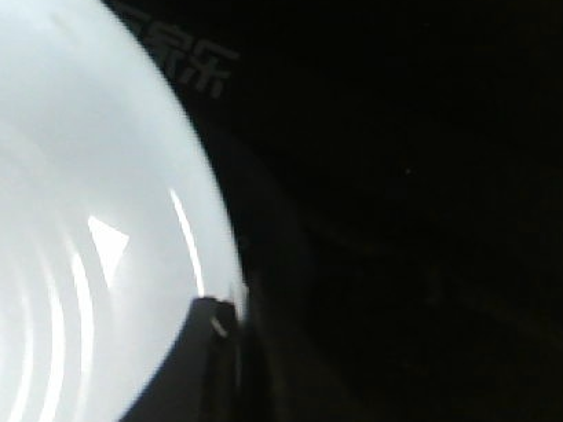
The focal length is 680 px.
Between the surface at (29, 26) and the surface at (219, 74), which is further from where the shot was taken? surface at (219, 74)
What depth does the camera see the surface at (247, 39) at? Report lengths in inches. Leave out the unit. 7.6
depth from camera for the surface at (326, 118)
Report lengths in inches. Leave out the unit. 7.4
